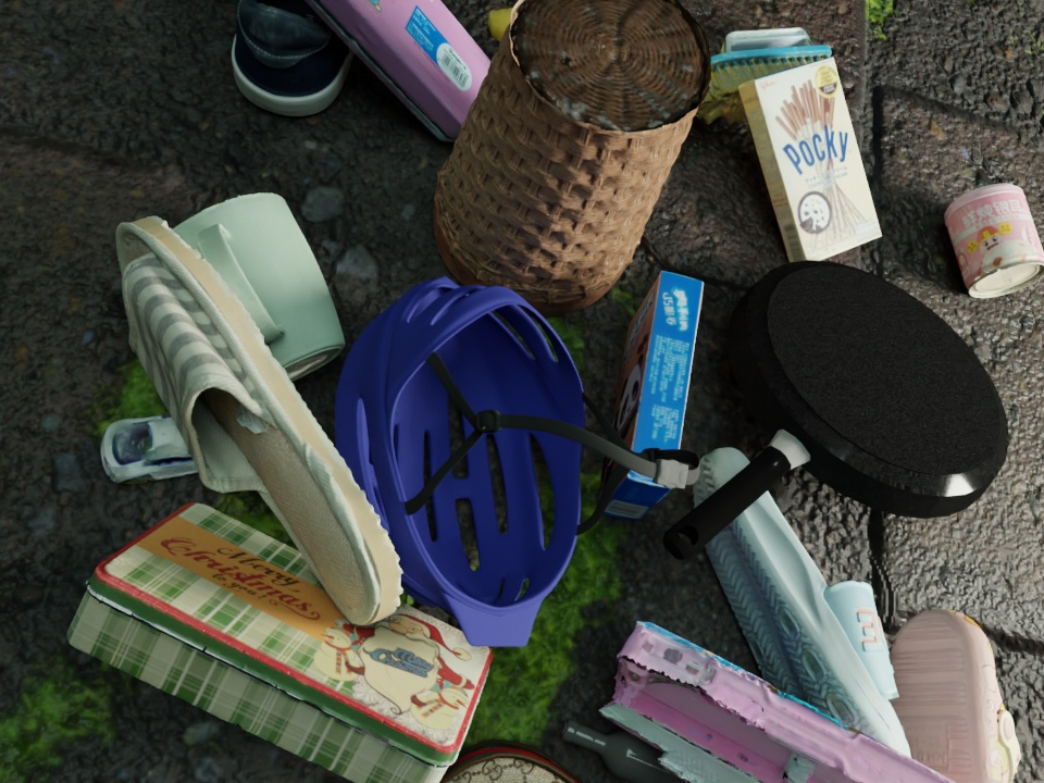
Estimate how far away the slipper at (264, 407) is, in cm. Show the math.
Edge pixels: (117, 227), (372, 623)
Real span across the line of sight ≈ 26.1 cm
Span in pixels = √((372 − 117)² + (623 − 227)²) = 471 px
Focal length ≈ 1000 px
Depth = focal length × real span ÷ span in pixels = 1000 × 26.1 ÷ 471 = 55.4 cm
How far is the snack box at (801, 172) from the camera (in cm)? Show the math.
Edge pixels: (785, 70), (838, 254)
Real span across the line of sight ≈ 15.3 cm
Span in pixels = √((838 − 785)² + (254 − 70)²) = 191 px
Depth = focal length × real span ÷ span in pixels = 1000 × 15.3 ÷ 191 = 80.1 cm
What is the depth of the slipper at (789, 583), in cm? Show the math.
Edge pixels: (711, 452), (905, 756)
Real span across the line of sight ≈ 23.7 cm
Span in pixels = √((905 − 711)² + (756 − 452)²) = 361 px
Depth = focal length × real span ÷ span in pixels = 1000 × 23.7 ÷ 361 = 65.7 cm
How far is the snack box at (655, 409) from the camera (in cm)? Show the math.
Edge pixels: (670, 272), (634, 519)
Real span across the line of sight ≈ 17.0 cm
Span in pixels = √((670 − 634)² + (519 − 272)²) = 250 px
Depth = focal length × real span ÷ span in pixels = 1000 × 17.0 ÷ 250 = 68.0 cm
